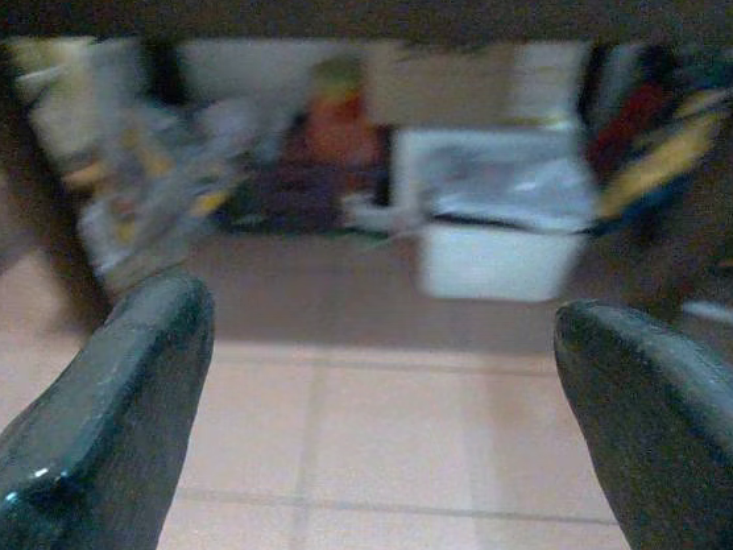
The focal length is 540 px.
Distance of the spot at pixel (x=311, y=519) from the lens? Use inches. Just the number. 32.6
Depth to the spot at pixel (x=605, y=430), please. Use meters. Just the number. 0.086
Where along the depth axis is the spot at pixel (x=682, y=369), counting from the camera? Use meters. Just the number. 0.073
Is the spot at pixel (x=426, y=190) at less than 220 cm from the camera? yep
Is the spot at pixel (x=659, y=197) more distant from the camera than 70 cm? yep
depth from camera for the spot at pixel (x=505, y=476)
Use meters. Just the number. 0.882
